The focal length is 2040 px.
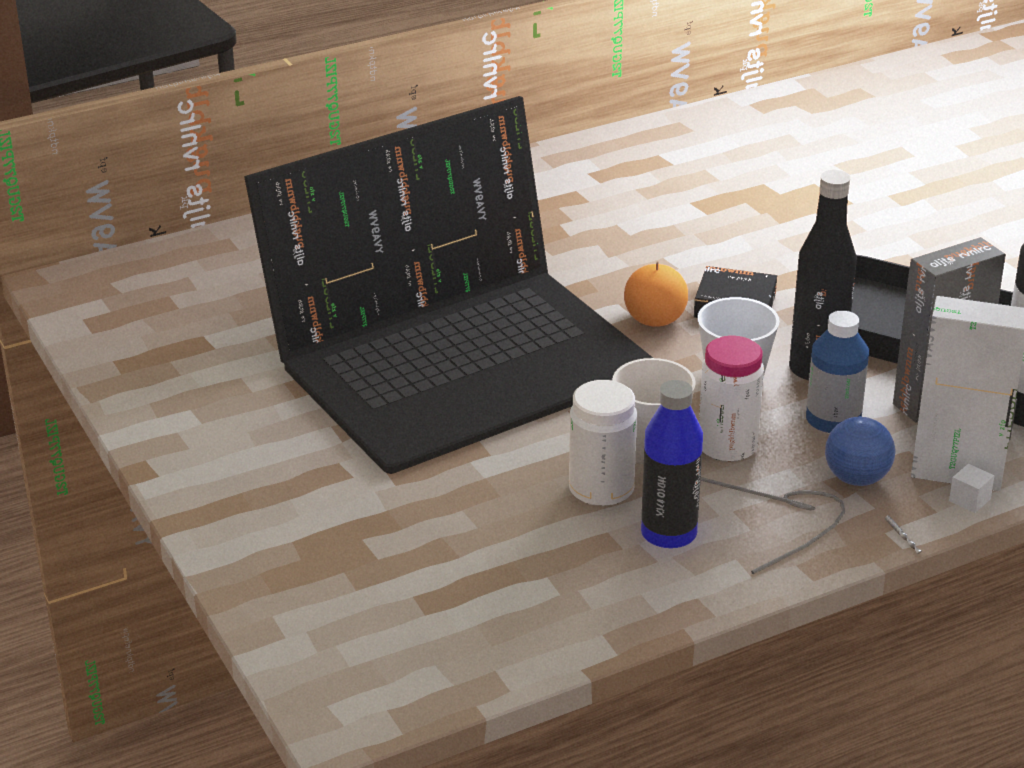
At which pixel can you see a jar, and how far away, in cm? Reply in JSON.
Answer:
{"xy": [602, 443], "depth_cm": 194.0}

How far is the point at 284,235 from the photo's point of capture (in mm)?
2141

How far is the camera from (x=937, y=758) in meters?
2.733

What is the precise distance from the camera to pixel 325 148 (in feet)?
8.100

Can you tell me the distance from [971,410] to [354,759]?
69.3 cm

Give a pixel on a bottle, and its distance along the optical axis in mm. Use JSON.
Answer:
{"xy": [837, 373], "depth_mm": 2047}

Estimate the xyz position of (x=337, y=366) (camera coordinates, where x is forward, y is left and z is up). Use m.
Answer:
(2.170, 0.186, 0.019)

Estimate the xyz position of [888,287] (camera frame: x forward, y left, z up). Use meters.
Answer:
(2.315, -0.428, 0.110)

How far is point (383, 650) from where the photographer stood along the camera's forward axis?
1.820 m

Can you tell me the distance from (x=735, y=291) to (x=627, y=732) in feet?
2.547

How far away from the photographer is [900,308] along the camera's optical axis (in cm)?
227.9

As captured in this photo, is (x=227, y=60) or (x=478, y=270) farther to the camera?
(x=227, y=60)

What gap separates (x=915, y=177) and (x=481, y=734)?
109.4cm

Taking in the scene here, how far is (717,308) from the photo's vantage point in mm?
2160

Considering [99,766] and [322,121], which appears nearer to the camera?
[322,121]

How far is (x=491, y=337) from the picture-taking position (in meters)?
2.215

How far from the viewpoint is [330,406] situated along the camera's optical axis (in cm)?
211.1

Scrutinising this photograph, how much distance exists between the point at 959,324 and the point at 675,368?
0.957 ft
